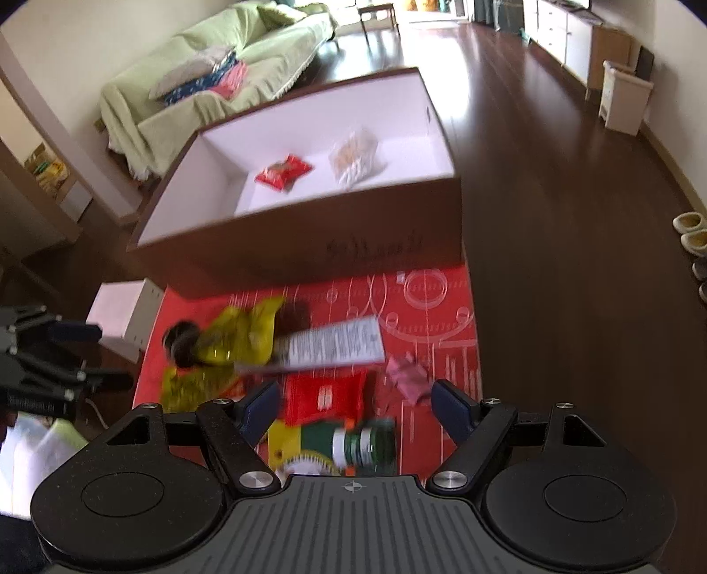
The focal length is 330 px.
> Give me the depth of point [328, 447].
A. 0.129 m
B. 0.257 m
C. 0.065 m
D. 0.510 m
B. 0.257 m
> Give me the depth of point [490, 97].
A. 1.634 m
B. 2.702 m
A. 1.634 m
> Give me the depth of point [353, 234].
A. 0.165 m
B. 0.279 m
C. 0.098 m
B. 0.279 m
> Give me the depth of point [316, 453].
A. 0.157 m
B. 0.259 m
B. 0.259 m
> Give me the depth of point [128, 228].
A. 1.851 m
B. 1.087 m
A. 1.851 m
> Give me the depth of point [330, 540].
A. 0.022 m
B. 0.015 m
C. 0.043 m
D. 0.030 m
C. 0.043 m
